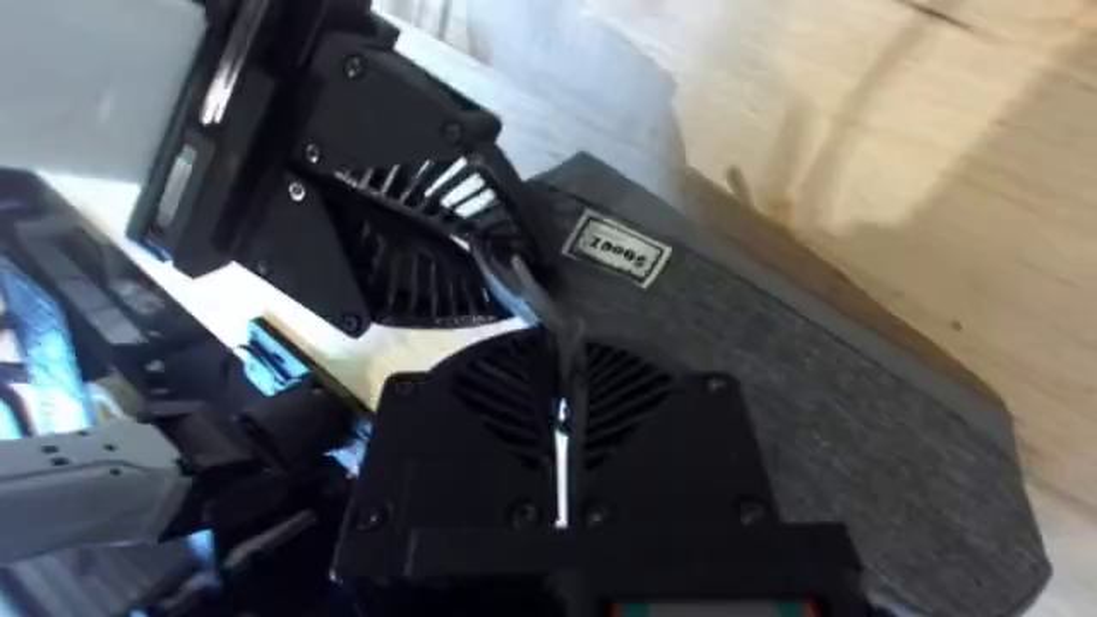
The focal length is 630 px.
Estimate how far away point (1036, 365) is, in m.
0.234
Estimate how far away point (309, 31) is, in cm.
18.6
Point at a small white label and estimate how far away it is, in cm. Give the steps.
Location: (607, 245)
Edge pixels: (573, 231), (662, 268)
Apparent size = √((662 - 573)² + (268 - 231)²) = 96 px
Physical size ≈ 3.5 cm
Distance from the camera = focal length × physical size / apparent size = 630 × 3.5 / 96 = 23.0 cm
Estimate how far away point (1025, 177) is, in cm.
21.7
